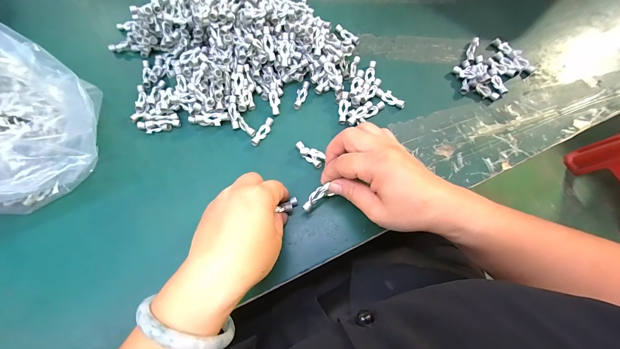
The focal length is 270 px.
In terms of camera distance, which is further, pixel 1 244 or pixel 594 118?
pixel 594 118

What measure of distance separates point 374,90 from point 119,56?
33.9 cm

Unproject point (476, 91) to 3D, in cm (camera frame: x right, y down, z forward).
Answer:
(20.2, -10.1, 33.3)

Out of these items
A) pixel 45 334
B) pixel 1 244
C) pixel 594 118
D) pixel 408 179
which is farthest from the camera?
pixel 594 118

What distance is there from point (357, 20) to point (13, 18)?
0.482m

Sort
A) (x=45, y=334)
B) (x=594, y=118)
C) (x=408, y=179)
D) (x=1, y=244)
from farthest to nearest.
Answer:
(x=594, y=118) → (x=1, y=244) → (x=45, y=334) → (x=408, y=179)

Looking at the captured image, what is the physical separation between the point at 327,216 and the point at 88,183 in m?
0.271

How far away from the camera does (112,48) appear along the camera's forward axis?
361mm

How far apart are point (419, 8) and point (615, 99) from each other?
265 mm

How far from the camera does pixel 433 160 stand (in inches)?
12.18

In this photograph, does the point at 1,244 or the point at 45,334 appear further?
the point at 1,244

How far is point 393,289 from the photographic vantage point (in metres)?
0.253

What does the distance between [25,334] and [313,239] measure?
0.935 feet

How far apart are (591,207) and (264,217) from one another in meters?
1.402

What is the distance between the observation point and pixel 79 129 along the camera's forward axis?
10.88 inches

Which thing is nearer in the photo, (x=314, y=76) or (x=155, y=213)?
(x=155, y=213)

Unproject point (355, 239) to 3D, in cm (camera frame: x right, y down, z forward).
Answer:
(4.7, 6.6, 28.1)

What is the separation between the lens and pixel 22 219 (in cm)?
29.4

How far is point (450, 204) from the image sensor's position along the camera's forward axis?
21.9cm

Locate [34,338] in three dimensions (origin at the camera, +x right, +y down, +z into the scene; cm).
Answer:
(-25.8, 15.3, 25.7)

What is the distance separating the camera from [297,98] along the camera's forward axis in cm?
33.6

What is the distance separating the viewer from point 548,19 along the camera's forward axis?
0.377m

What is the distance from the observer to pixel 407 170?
220 millimetres
